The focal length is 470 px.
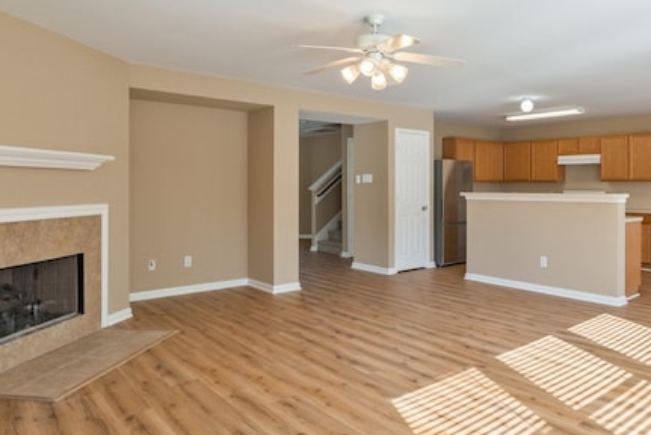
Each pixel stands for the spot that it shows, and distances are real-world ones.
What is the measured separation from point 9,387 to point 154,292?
2.37 meters

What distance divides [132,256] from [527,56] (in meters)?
4.64

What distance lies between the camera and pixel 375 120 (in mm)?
6711

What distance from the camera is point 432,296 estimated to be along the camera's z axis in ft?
17.6

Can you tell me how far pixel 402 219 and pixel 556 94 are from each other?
2.77 m

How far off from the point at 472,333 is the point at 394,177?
322 centimetres

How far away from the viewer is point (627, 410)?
254 cm

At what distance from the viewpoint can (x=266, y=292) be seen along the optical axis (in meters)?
5.82

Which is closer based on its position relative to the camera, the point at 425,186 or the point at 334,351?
the point at 334,351

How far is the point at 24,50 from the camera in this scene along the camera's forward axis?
3.66 m

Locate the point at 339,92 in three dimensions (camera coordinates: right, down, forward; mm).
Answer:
(191, -1599, 5912)

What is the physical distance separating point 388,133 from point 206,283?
3198 millimetres

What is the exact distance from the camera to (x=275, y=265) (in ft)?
18.8

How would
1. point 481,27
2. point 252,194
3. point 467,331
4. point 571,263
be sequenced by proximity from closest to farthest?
point 481,27 < point 467,331 < point 571,263 < point 252,194

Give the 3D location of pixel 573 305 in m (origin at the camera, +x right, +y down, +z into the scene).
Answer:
(2.68, 0.96, 4.77)

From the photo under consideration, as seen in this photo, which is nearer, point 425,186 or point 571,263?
point 571,263

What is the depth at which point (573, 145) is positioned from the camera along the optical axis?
7.83 metres

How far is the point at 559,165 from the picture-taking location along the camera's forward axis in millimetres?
8147

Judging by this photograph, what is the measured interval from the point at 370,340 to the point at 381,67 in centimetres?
221

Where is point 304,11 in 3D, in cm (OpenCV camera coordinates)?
(-13, -140, 314)

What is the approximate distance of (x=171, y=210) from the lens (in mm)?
5674

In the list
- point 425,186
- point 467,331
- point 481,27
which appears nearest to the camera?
point 481,27

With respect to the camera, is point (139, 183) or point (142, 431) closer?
point (142, 431)
